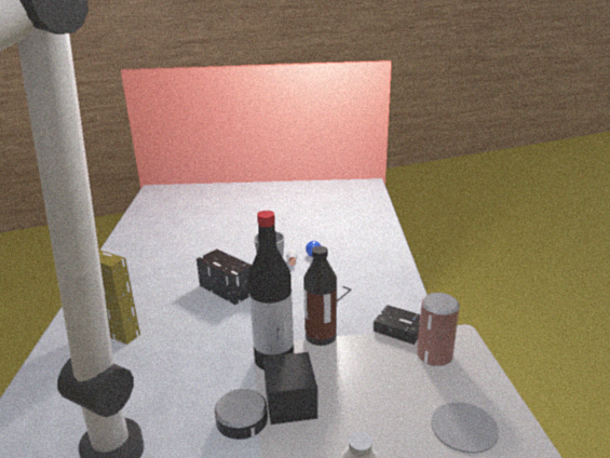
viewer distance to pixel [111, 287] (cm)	102.9
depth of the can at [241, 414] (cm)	86.0
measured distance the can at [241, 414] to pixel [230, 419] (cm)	1.9
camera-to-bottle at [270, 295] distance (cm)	92.7
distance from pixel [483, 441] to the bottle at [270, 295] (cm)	40.3
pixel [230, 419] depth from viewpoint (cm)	85.0
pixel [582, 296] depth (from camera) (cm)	244.5
